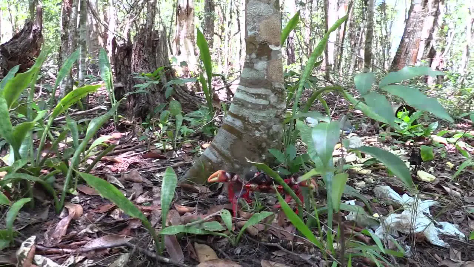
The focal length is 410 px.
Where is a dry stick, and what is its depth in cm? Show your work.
Position in the image: (81, 112)
Opposite edges: (54, 119), (106, 106)
Apparent span = √((106 - 54)² + (119 - 106)²) = 54 px
Actual span ≈ 17.7 cm
Depth = focal length × actual span / apparent span = 410 × 17.7 / 54 = 134.4 cm
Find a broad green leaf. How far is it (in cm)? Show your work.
Position in the image: (313, 60)
Opposite edges: (293, 111), (346, 15)
Apparent span = √((346 - 293)² + (111 - 15)²) = 110 px
Actual span ≈ 25.0 cm
Depth = focal length × actual span / apparent span = 410 × 25.0 / 110 = 93.2 cm
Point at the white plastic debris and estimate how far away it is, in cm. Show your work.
Position in the image: (414, 219)
Opposite edges: (374, 191), (464, 239)
Apparent span = √((464 - 374)² + (239 - 191)²) = 102 px
Actual span ≈ 20.9 cm
Depth = focal length × actual span / apparent span = 410 × 20.9 / 102 = 84.0 cm
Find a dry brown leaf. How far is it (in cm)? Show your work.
Position in the image: (104, 242)
Opposite edges: (77, 249), (130, 237)
Apparent span = √((130 - 77)² + (249 - 237)²) = 54 px
Actual span ≈ 9.8 cm
Depth = focal length × actual span / apparent span = 410 × 9.8 / 54 = 74.4 cm
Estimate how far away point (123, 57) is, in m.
1.582
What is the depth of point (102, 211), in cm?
83.5
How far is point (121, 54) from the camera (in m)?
1.583
